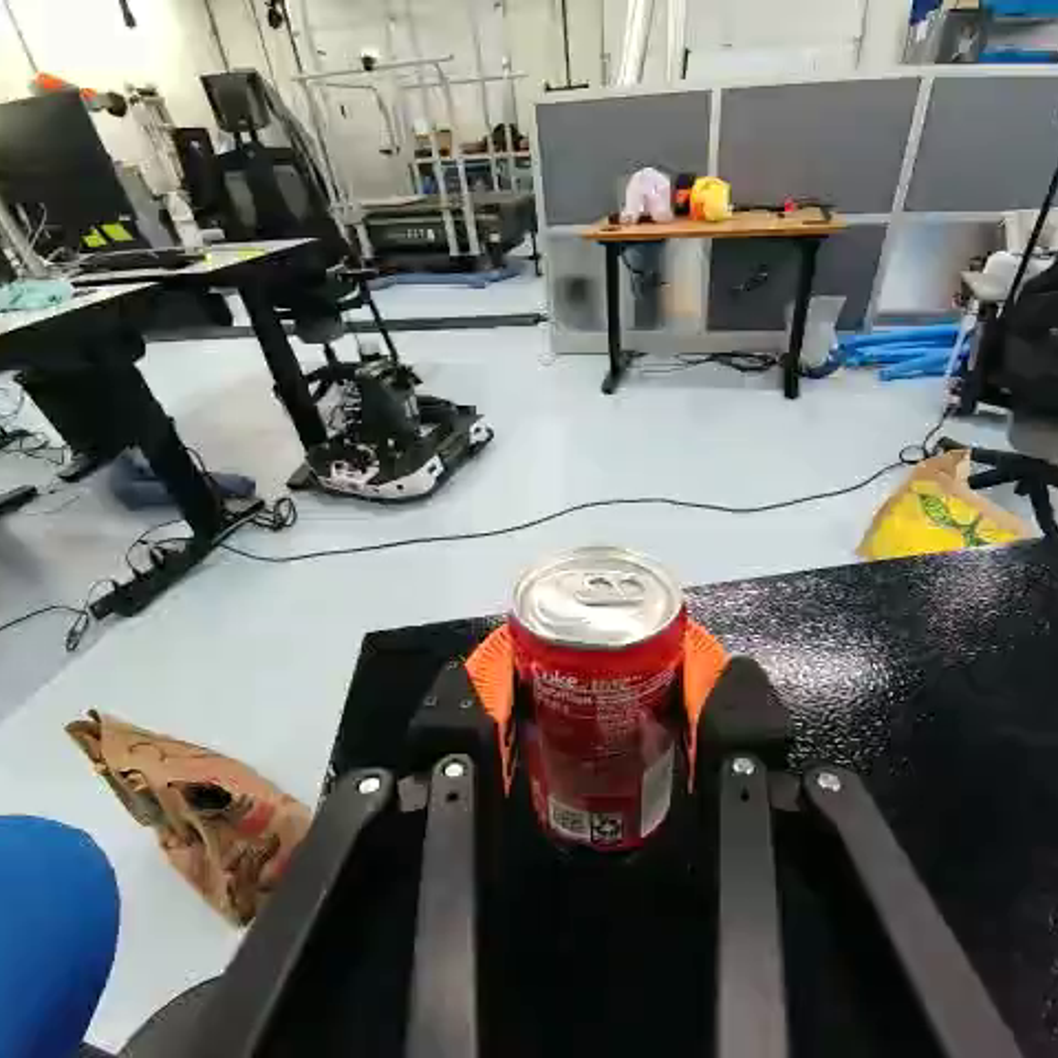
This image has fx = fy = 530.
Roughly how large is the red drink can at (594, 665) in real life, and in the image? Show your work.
Real size ≈ 11.1 cm
Endpoints: (582, 844), (603, 547)
Size in the image = √((603 − 582)² + (844 − 547)²) = 298 px
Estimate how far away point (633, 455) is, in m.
2.13
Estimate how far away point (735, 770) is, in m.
0.12
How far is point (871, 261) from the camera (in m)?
2.58
